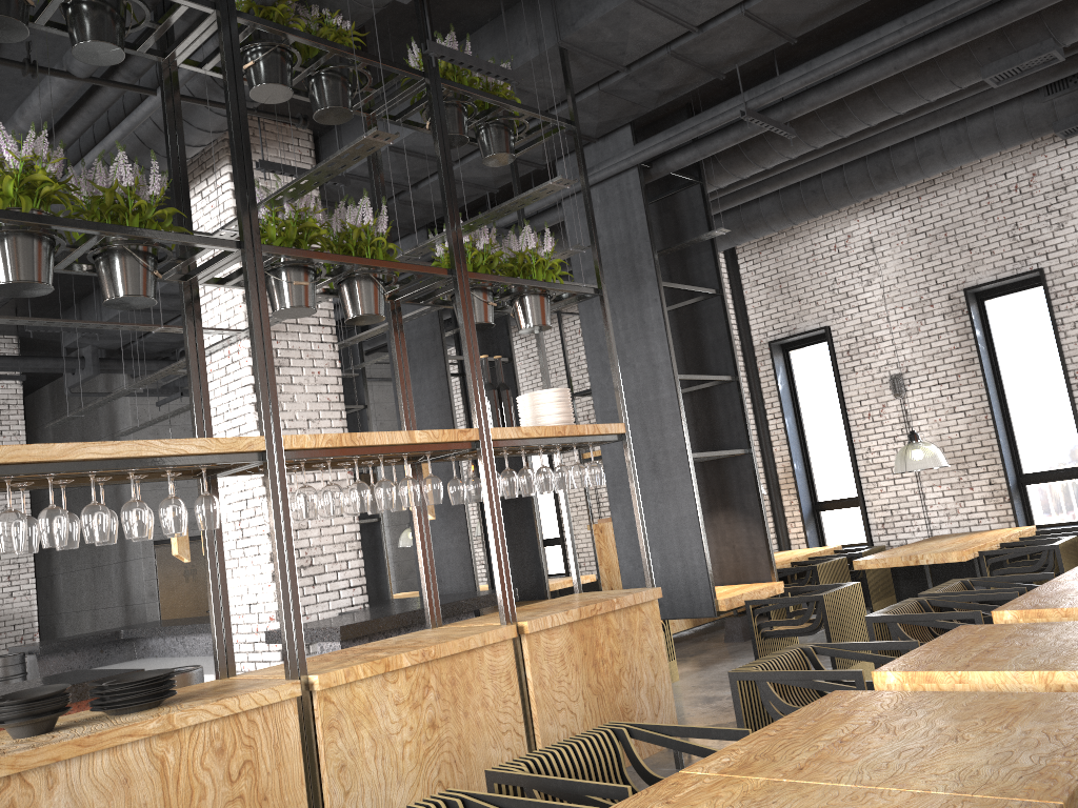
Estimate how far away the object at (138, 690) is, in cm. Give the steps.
Edges: (92, 696), (175, 683)
Physical span ≈ 32.1 cm
Span in the image = sqrt((175 - 92)^2 + (696 - 683)^2) = 84 px
Focal length ≈ 930 px
Distance = focal length * physical span / span in the image = 930 * 32.1 / 84 = 355.4 cm
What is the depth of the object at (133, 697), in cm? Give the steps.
Edges: (90, 704), (176, 691)
Physical span ≈ 33.0 cm
Span in the image = sqrt((176 - 90)^2 + (704 - 691)^2) = 87 px
Distance = focal length * physical span / span in the image = 930 * 33.0 / 87 = 352.8 cm
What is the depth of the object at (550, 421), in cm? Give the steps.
Edges: (519, 422), (574, 420)
Physical span ≈ 33.2 cm
Span in the image = sqrt((574 - 519)^2 + (422 - 420)^2) = 55 px
Distance = focal length * physical span / span in the image = 930 * 33.2 / 55 = 561.4 cm
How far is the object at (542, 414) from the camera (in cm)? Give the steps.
Edges: (518, 414), (573, 414)
Physical span ≈ 32.8 cm
Span in the image = 573 - 518 = 55 px
Distance = focal length * physical span / span in the image = 930 * 32.8 / 55 = 554.6 cm
